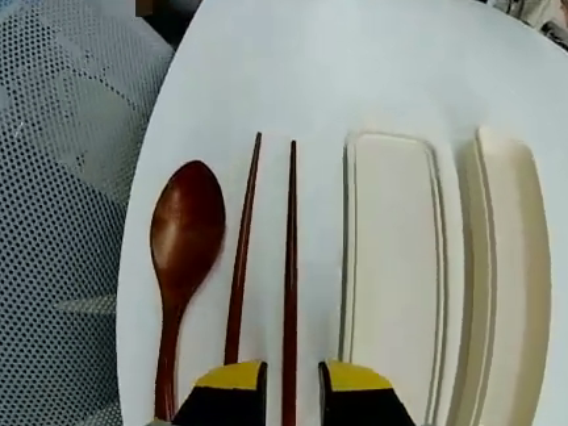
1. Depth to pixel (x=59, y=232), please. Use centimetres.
12.0 centimetres
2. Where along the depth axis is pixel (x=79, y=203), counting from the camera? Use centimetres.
13.4 centimetres
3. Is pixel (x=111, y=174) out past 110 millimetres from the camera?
Yes
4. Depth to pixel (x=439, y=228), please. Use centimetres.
13.6 centimetres
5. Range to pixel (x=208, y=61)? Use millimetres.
186 millimetres
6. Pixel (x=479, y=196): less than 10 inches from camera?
Yes
